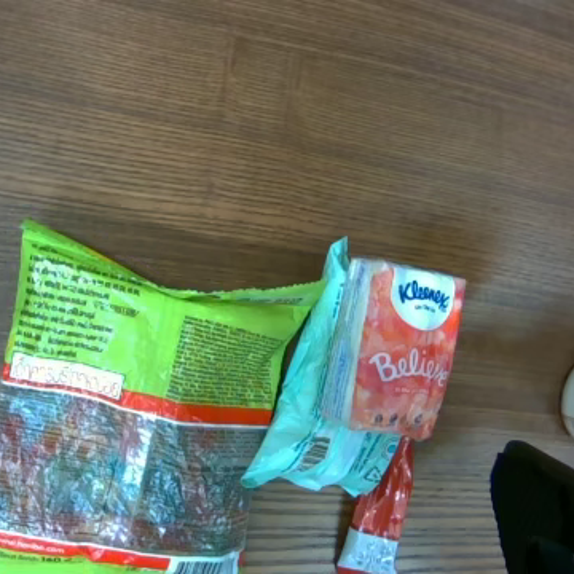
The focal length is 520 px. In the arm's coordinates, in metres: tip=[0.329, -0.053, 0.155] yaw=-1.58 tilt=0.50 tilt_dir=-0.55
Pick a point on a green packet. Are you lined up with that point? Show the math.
Green packet: at (142, 361)
Spot straight below the gripper: (151, 352)
Offset right in the image ≈ -0.004 m
Offset up in the image ≈ -0.004 m
Image right, in the arm's axes = (cos(yaw), sin(yaw)) = (cos(-1.58), sin(-1.58)) = (-0.009, -1.000)
Image up, in the arm's axes = (-sin(yaw), cos(yaw)) = (1.000, -0.009)
Move = offset right × image right + offset up × image up = -0.004 × (-0.009, -1.000) + (-0.004) × (1.000, -0.009) = (-0.004, 0.004) m
Target = tip + move = (0.329, -0.053) + (-0.004, 0.004) = (0.325, -0.049) m
Distance to move = √((-0.004)² + 0.004²) = 0.006 m
Lined up (within 0.02 m)? 0.006 < 0.02, so yes
